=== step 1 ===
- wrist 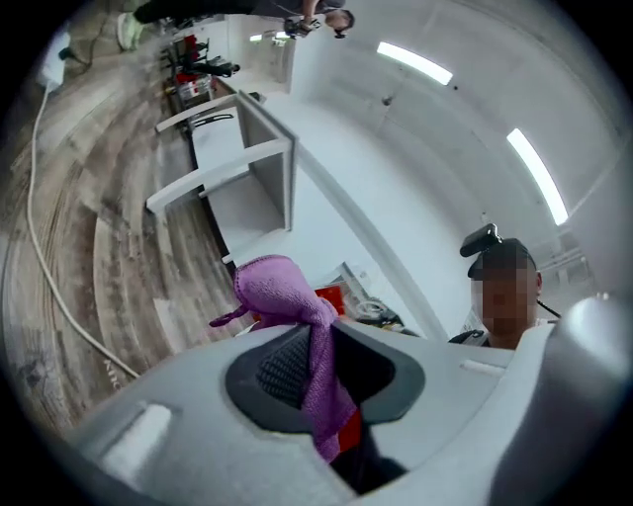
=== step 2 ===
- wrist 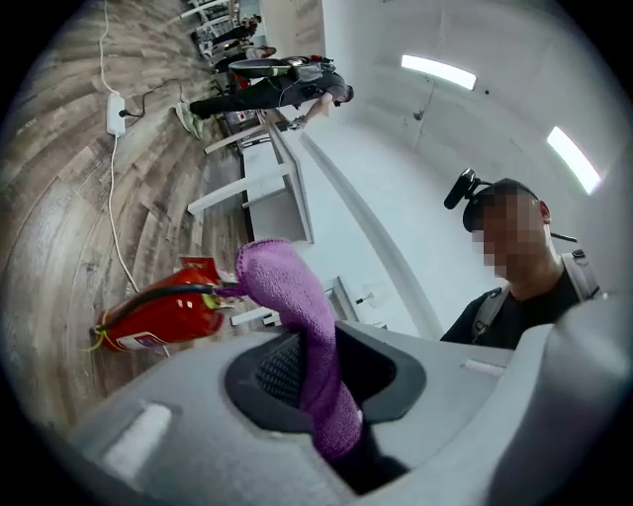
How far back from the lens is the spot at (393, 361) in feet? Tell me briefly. The camera is 0.2 ft from the spot at (393, 361).
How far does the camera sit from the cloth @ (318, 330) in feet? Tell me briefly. Close to 0.3 ft.
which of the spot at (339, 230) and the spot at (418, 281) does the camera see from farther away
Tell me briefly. The spot at (339, 230) is the farther one.
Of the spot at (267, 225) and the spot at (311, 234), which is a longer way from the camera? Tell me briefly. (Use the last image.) The spot at (267, 225) is the more distant one.
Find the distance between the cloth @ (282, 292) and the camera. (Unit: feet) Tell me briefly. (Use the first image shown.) Close to 0.3 ft.
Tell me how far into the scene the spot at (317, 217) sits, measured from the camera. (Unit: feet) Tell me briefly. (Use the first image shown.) It's about 5.3 ft away.
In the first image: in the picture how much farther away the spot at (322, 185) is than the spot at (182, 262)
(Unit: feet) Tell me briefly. Just about 4.0 ft.
